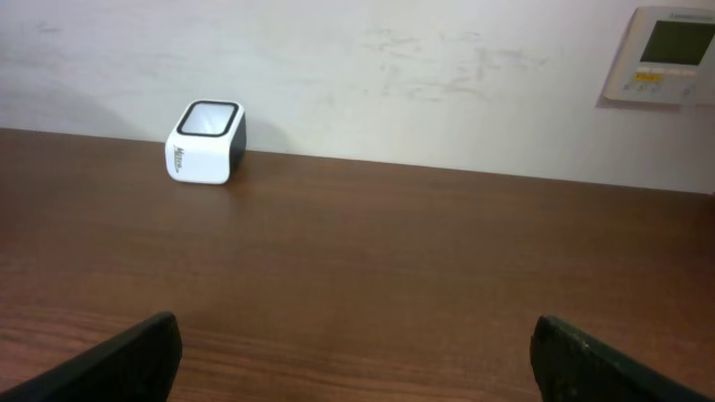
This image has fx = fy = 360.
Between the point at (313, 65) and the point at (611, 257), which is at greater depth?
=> The point at (313, 65)
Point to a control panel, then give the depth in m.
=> (670, 54), 0.51 metres
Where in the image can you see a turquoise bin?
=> Not in frame
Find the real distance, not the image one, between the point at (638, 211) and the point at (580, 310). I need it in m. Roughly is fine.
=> 0.29 metres
